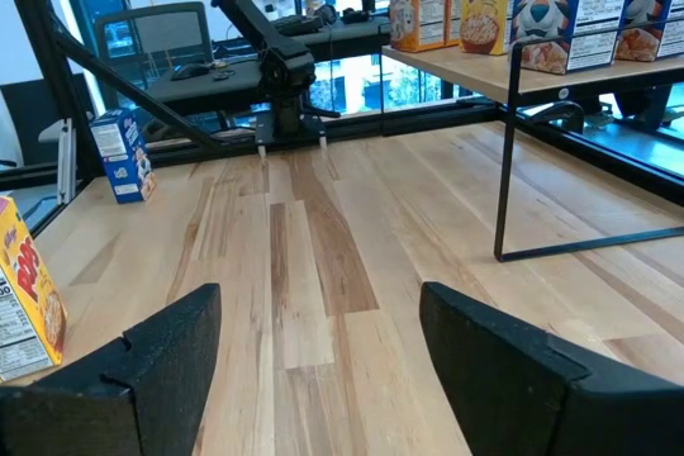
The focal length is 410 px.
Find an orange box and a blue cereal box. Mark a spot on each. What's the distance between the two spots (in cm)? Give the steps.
Orange box: at (412, 24), depth ≈ 52.6 cm
Blue cereal box: at (117, 133), depth ≈ 55.4 cm
Gap across the image ≈ 41.4 cm
Depth gap = 55.4 − 52.6 = 2.8 cm
Straight-line distance = √(gap across the image² + depth gap²) = √(41.4² + 2.8²) = 41.5 cm
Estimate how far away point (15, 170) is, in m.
0.771
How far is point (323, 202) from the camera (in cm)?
52.5
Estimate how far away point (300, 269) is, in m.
0.400
